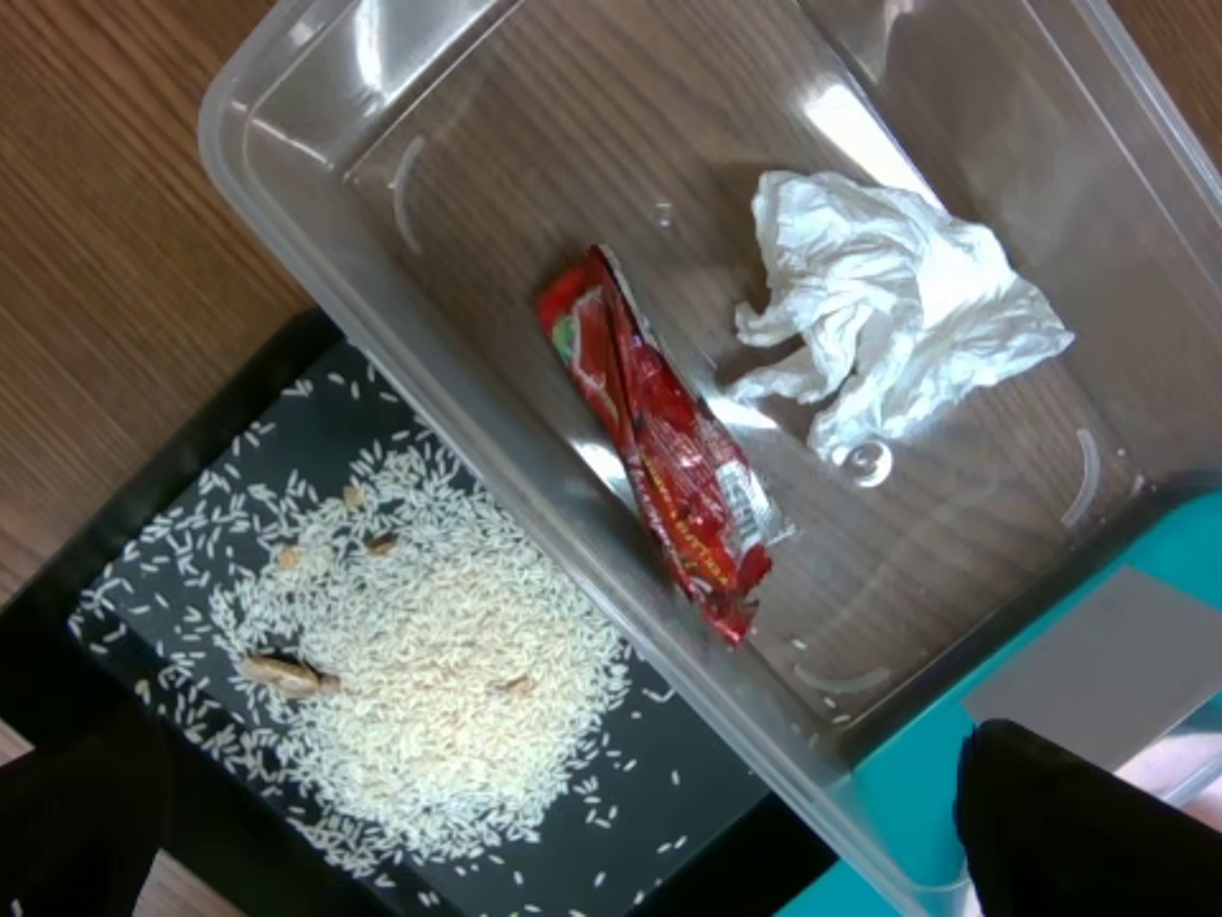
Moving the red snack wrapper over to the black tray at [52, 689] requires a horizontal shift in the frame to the left.
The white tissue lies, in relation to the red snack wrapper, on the right side of it in the image.
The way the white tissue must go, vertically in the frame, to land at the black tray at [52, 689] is down.
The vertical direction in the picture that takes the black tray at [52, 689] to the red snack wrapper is up.
